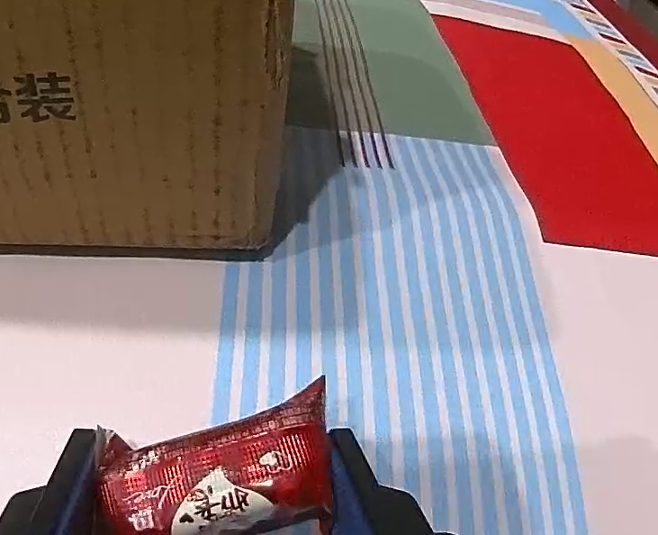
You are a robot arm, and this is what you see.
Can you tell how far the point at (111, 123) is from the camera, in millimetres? 118
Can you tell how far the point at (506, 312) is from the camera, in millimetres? 166
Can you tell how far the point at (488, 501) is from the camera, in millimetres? 127
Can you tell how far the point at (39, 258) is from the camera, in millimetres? 151
